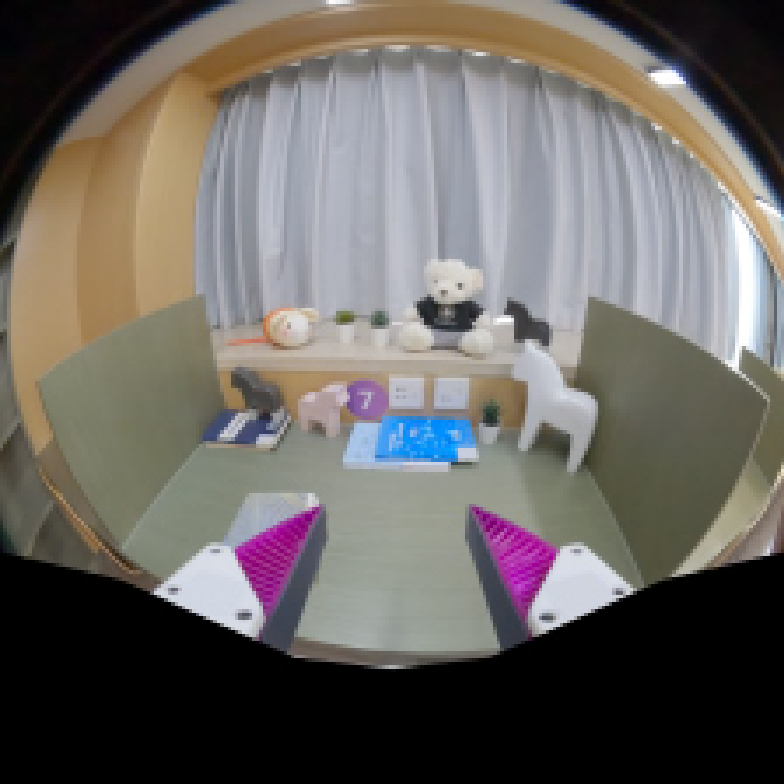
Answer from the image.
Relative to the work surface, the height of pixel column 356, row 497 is zero millimetres.
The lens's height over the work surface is four hundred sixty-one millimetres.
